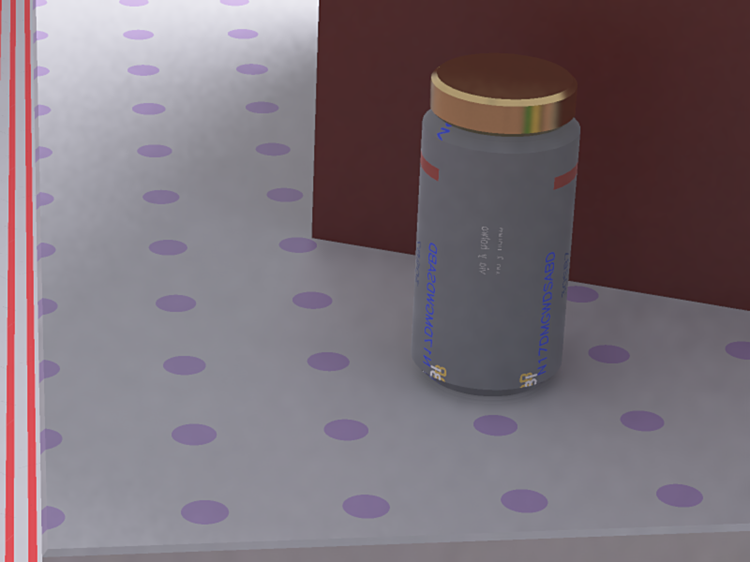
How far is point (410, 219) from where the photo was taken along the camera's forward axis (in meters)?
1.06

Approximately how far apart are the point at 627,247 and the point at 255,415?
0.20 metres

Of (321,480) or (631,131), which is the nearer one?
(321,480)

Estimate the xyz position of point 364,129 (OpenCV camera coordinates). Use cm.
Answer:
(-0.5, -6.7, 104.9)

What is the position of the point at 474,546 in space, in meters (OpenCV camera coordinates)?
(0.036, 0.095, 0.847)

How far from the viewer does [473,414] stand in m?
0.93

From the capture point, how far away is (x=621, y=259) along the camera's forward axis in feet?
3.40

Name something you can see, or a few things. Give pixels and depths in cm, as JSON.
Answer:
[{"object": "jar", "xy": [495, 223], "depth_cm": 90.6}]

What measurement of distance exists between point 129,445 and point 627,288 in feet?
0.84

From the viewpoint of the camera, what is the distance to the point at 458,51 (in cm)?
102.1

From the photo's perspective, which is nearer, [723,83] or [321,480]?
[321,480]

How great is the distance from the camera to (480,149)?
0.90 metres

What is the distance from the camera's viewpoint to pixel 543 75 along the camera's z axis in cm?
91.5

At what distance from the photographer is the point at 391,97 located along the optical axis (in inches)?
40.91

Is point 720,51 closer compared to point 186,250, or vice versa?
point 720,51

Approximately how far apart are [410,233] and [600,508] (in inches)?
9.12

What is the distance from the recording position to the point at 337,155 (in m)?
1.06

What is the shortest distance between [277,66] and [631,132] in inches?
12.76
